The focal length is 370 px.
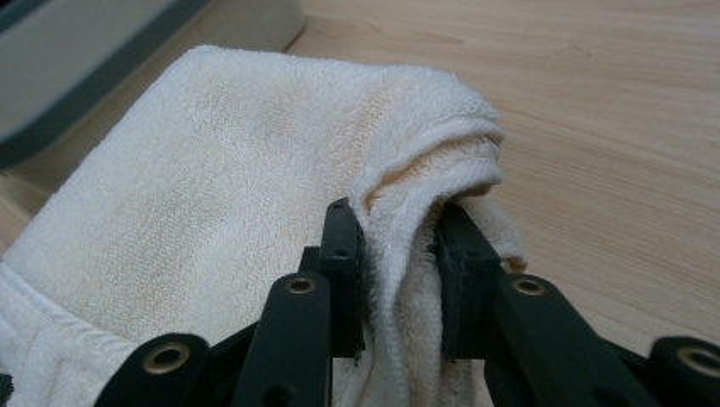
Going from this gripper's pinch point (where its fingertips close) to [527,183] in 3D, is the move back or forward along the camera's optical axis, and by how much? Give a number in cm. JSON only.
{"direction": "forward", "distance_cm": 8.1}

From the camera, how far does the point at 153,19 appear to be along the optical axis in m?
0.216

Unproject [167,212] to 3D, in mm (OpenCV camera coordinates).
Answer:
(-55, 3, 105)

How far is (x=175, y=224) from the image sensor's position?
0.103 meters

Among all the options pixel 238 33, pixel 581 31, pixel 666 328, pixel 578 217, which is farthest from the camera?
pixel 238 33

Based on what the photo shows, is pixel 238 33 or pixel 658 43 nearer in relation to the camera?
pixel 658 43

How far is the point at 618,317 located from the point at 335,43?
0.898ft

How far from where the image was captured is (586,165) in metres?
0.190

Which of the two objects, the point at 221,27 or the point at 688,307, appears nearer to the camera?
the point at 688,307

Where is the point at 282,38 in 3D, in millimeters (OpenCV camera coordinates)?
(-65, -140, 311)

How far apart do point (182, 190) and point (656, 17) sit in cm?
29.5

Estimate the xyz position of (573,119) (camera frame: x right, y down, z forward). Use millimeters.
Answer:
(121, -47, 208)

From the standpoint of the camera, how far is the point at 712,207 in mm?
164

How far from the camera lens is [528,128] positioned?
8.37 inches

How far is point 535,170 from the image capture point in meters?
0.197

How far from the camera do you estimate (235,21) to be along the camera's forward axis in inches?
10.43

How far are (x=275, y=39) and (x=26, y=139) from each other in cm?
18.7

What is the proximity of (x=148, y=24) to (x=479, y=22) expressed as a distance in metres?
0.225

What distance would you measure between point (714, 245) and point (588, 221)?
0.152ft

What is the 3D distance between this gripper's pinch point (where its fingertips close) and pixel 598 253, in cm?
11.3

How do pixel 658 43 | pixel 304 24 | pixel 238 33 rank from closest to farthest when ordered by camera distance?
pixel 658 43 < pixel 238 33 < pixel 304 24

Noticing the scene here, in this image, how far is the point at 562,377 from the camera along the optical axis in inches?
1.89

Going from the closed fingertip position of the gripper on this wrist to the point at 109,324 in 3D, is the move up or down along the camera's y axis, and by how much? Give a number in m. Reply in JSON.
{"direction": "down", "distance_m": 0.024}

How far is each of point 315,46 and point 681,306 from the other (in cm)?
29.5

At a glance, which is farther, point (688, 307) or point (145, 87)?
point (145, 87)

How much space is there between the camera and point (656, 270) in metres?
0.156

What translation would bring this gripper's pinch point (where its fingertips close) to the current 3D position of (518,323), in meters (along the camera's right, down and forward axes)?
(0.017, 0.013, -0.052)
